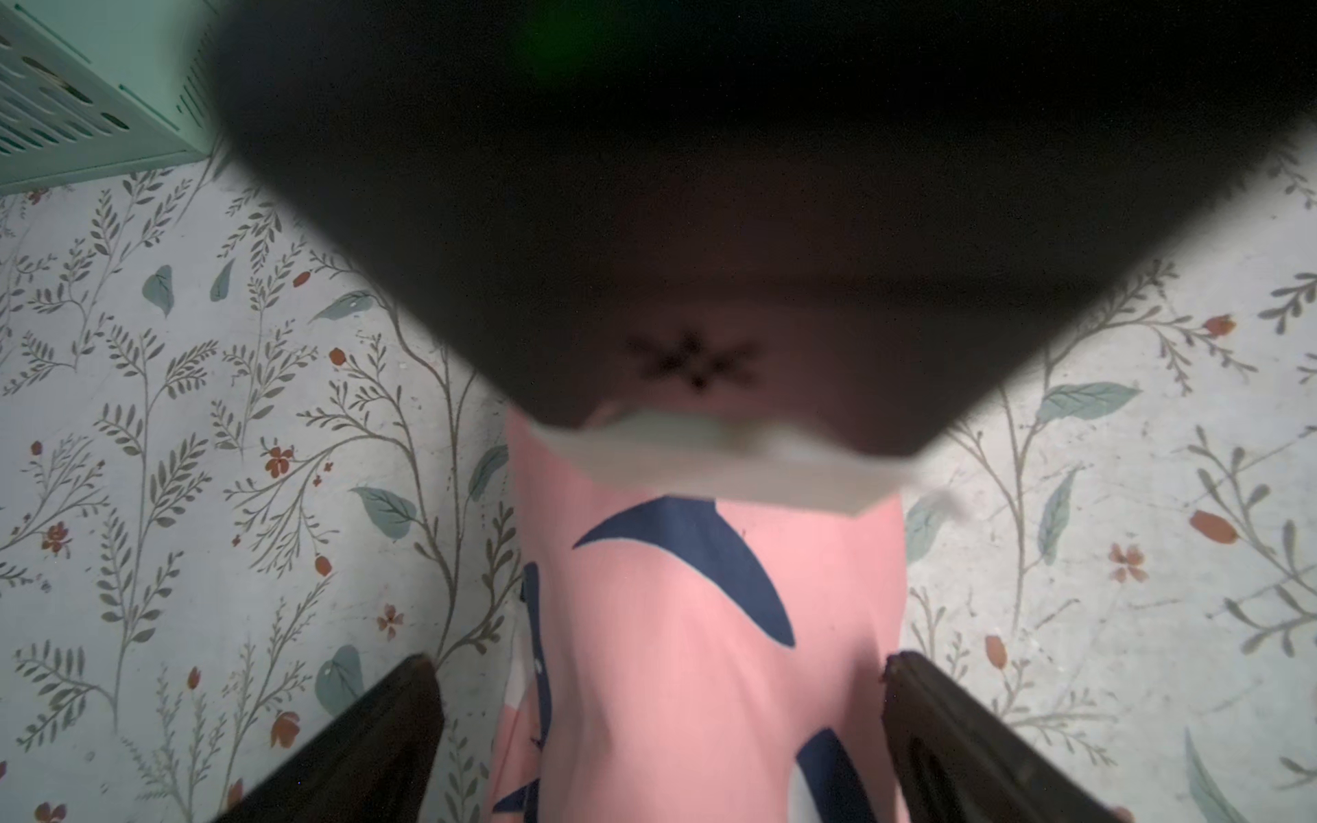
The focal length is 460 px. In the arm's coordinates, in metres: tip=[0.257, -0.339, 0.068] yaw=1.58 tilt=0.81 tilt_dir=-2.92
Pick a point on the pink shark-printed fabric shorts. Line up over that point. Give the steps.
Pink shark-printed fabric shorts: pixel (710, 621)
Going straight down, the gripper lands at: (697, 633)
Gap right in the picture: about 0.011 m
Gap up in the picture: about 0.009 m
Picture right, in the arm's axes = (cos(yaw), sin(yaw)) = (cos(1.58), sin(1.58)) = (-0.009, 1.000)
Picture up, in the arm's axes = (-sin(yaw), cos(yaw)) = (-1.000, -0.009)
Move = gap right * picture right + gap up * picture up = 0.011 * (-0.009, 1.000) + 0.009 * (-1.000, -0.009) = (-0.009, 0.011) m
Target = tip + move = (0.257, -0.339) + (-0.009, 0.011) = (0.248, -0.328) m
Length of the move = sqrt((-0.009)^2 + 0.011^2) = 0.014 m
Lined up already (within 0.02 m)? 0.014 < 0.02, so yes
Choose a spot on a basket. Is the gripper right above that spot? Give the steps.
Basket: pixel (125, 110)
Going straight down, the gripper lands at: (697, 633)
Gap right in the picture: about -0.285 m
Gap up in the picture: about 0.229 m
Picture right, in the arm's axes = (cos(yaw), sin(yaw)) = (cos(1.58), sin(1.58)) = (-0.009, 1.000)
Picture up, in the arm's axes = (-sin(yaw), cos(yaw)) = (-1.000, -0.009)
Move = gap right * picture right + gap up * picture up = -0.285 * (-0.009, 1.000) + 0.229 * (-1.000, -0.009) = (-0.226, -0.287) m
Target = tip + move = (0.257, -0.339) + (-0.226, -0.287) = (0.031, -0.626) m
Length of the move = sqrt((-0.226)^2 + (-0.287)^2) = 0.365 m
Lined up (within 0.02 m)? 0.365 >= 0.02, so no
